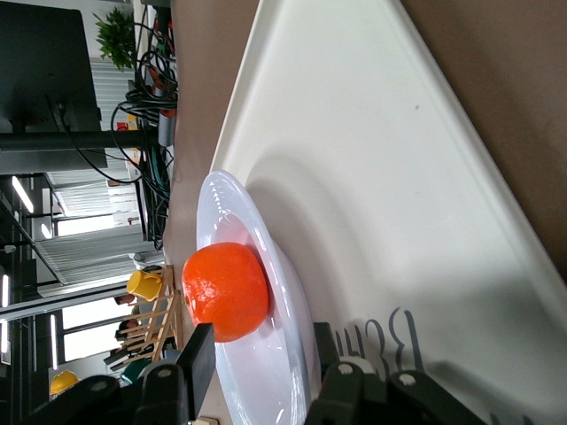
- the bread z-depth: no bread in this image
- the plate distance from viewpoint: 6 inches
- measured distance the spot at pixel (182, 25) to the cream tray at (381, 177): 17 inches
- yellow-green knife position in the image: not in this picture
